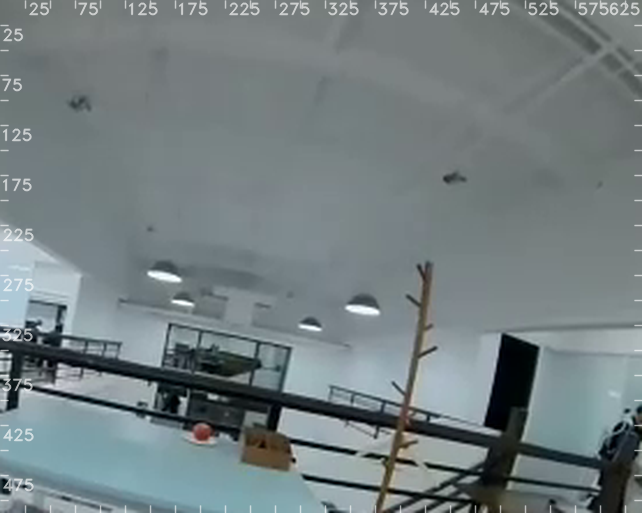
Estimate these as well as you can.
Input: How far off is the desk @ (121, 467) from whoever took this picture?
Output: 75 centimeters
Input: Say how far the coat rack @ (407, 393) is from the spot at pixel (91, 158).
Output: 470 centimeters
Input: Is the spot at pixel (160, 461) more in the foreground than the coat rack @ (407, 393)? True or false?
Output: True
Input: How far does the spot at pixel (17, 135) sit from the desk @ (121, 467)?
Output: 364 centimeters
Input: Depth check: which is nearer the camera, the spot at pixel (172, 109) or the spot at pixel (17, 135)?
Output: The spot at pixel (17, 135)
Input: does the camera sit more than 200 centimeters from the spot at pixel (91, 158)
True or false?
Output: True
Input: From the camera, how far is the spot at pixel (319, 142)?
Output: 413 centimeters
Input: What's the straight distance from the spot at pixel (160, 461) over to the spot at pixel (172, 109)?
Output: 367 centimeters
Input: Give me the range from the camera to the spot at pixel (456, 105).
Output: 343 centimeters
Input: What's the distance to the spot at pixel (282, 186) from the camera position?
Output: 490 centimeters
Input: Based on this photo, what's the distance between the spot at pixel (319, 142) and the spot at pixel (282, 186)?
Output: 97 centimeters
